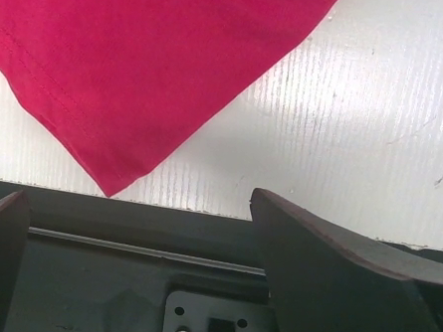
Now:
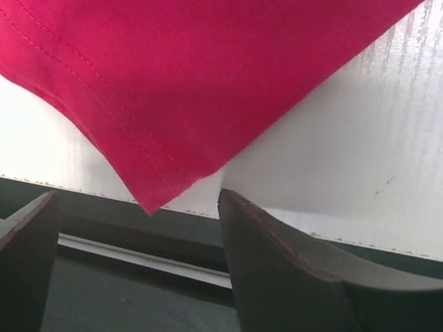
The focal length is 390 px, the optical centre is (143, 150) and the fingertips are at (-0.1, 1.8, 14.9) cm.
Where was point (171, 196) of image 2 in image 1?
[122, 187]
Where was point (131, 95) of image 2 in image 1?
[100, 124]
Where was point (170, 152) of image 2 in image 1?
[123, 159]
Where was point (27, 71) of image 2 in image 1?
[37, 105]
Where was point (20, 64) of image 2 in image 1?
[34, 101]
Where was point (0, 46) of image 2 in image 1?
[21, 92]
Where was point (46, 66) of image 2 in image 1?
[50, 103]
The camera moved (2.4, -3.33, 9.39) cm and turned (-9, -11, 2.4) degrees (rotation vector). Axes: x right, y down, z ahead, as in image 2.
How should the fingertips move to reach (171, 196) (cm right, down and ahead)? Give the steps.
Same point in image 1: (122, 187)
Lens distortion: small
Without the rotation = (122, 187) rotated by (9, 11, -2.4) degrees = (198, 125)
Disparity in y = 125 - 196 = -71 px
Pixels from centre = 125 - 150 = -25 px
Depth = (focal length * move down - pixels from centre * move ahead) / disparity = (390 * (-3.33) - (-25) * 9.39) / (-71) = (-1298.7 - (-234.75)) / (-71) = -1063.95 / (-71) = 15.0 cm
Right of the camera = (x - centre x) * depth / focal length = (171 - 143) * 15.0 / 390 = 1.1 cm
Down from the camera = (y - centre y) * depth / focal length = (196 - 150) * 15.0 / 390 = 1.8 cm
Offset = (right, down, depth) - fingertips = (1.1, 1.8, 15.0) - (-0.1, 1.8, 14.9) = (1.2, 0.0, 0.1) cm
If I closed now, would that point be between the fingertips? yes
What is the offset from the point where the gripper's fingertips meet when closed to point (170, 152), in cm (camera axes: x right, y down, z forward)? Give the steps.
Same point in image 1: (123, 159)
Lens distortion: small
Without the rotation = (123, 159) rotated by (9, 11, -2.4) degrees = (198, 96)
Disparity in y = 96 - 152 = -56 px
Pixels from centre = 96 - 150 = -54 px
Depth = (focal length * move down - pixels from centre * move ahead) / disparity = (390 * (-3.33) - (-54) * 9.39) / (-56) = (-1298.7 - (-507.06)) / (-56) = -791.64 / (-56) = 14.1 cm
Right of the camera = (x - centre x) * depth / focal length = (170 - 143) * 14.1 / 390 = 1.0 cm
Down from the camera = (y - centre y) * depth / focal length = (152 - 150) * 14.1 / 390 = 0.1 cm
Offset = (right, down, depth) - fingertips = (1.0, 0.1, 14.1) - (-0.1, 1.8, 14.9) = (1.1, -1.7, -0.8) cm
If I closed now, would that point be between the fingertips? maybe
